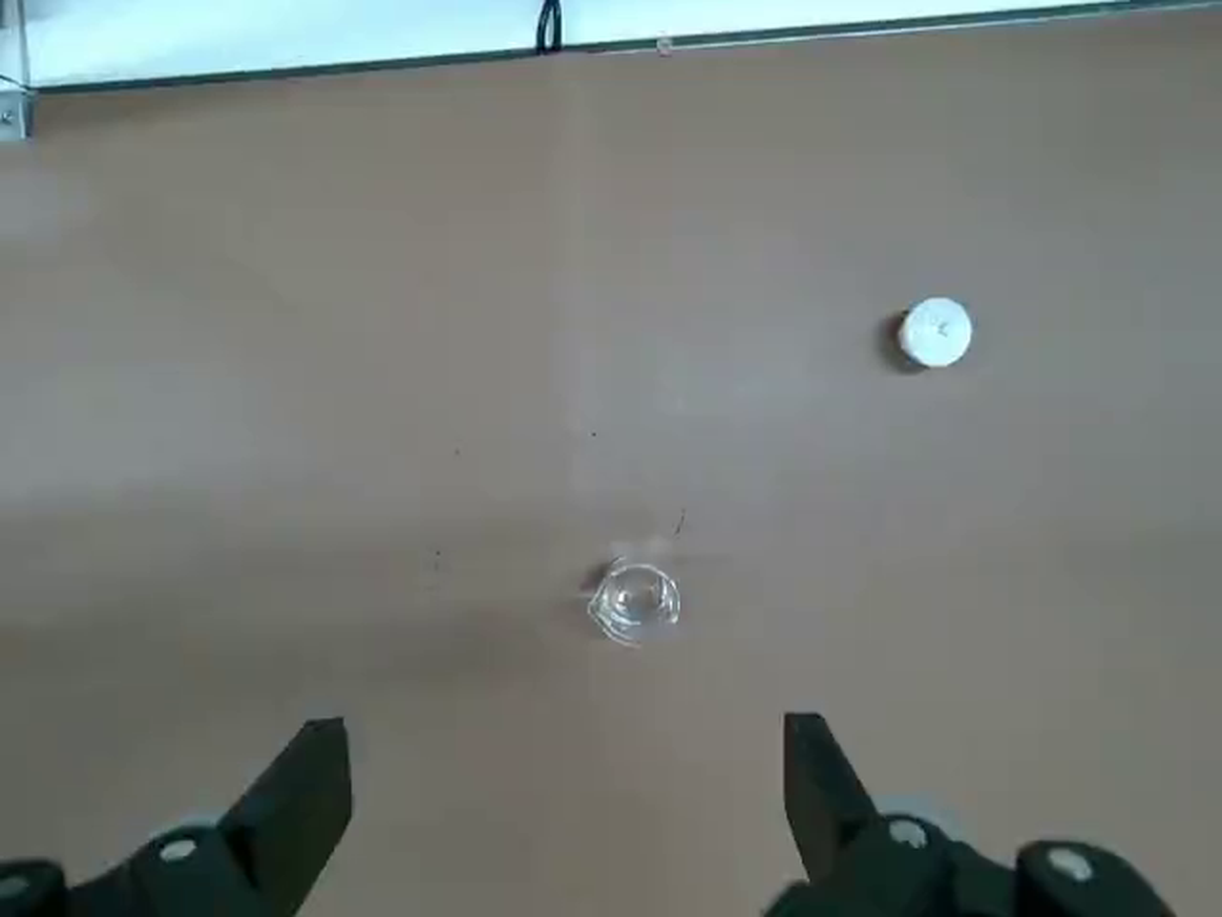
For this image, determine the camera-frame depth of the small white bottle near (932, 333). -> 0.556m
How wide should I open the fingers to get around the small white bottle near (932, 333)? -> 0.058m
